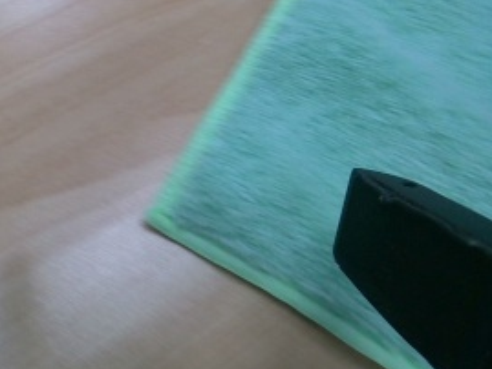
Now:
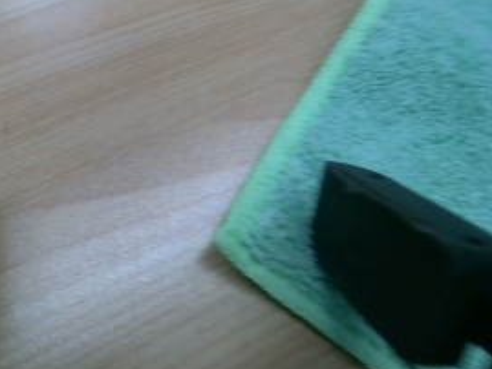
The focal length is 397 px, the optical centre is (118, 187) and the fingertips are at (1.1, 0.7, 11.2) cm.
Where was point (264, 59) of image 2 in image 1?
[194, 60]
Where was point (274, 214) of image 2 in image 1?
[199, 189]
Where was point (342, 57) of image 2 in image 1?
[255, 51]
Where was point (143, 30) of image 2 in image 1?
[92, 45]
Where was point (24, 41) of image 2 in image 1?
out of view
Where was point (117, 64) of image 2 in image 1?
[72, 78]
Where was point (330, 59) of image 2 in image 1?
[244, 53]
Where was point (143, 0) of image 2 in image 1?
[91, 19]
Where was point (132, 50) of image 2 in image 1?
[83, 64]
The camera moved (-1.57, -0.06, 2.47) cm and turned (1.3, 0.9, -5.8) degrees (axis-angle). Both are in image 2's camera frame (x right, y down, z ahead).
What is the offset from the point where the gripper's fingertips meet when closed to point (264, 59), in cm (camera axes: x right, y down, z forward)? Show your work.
Match in image 1: (194, 60)
Lens distortion: small
Corrected for the turn = (194, 60) rotated by (-1.3, -0.9, 5.8) degrees = (199, 78)
Parallax in x = 199 - 264 = -65 px
Pixels from centre = 199 - 118 = 81 px
Depth = (focal length · move right - pixels from centre · move ahead) / parallax = (397 · (-1.57) - 81 · 2.47) / (-65) = (-623.29 - 200.07) / (-65) = -823.36 / (-65) = 12.7 cm
Right of the camera = (x - centre x) · depth / focal length = (264 - 118) · 12.7 / 397 = 4.7 cm
Down from the camera = (y - centre y) · depth / focal length = (59 - 187) · 12.7 / 397 = -4.1 cm
From the fingertips = (right, down, depth) - fingertips = (4.7, -4.1, 12.7) - (1.1, 0.7, 11.2) = (3.6, -4.8, 1.5) cm
Between the fingers? no
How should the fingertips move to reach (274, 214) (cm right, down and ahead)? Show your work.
Match in image 1: (199, 189)
Lens distortion: small
Corrected for the turn = (199, 189) rotated by (-1.3, -0.9, 5.8) degrees = (192, 206)
Parallax in x = 192 - 274 = -82 px
Pixels from centre = 192 - 118 = 74 px
Depth = (focal length · move right - pixels from centre · move ahead) / parallax = (397 · (-1.57) - 74 · 2.47) / (-82) = (-623.29 - 182.78) / (-82) = -806.07 / (-82) = 9.8 cm
Right of the camera = (x - centre x) · depth / focal length = (274 - 118) · 9.8 / 397 = 3.9 cm
Down from the camera = (y - centre y) · depth / focal length = (214 - 187) · 9.8 / 397 = 0.7 cm
From the fingertips = (right, down, depth) - fingertips = (3.9, 0.7, 9.8) - (1.1, 0.7, 11.2) = (2.8, 0.0, -1.4) cm
Between the fingers? maybe
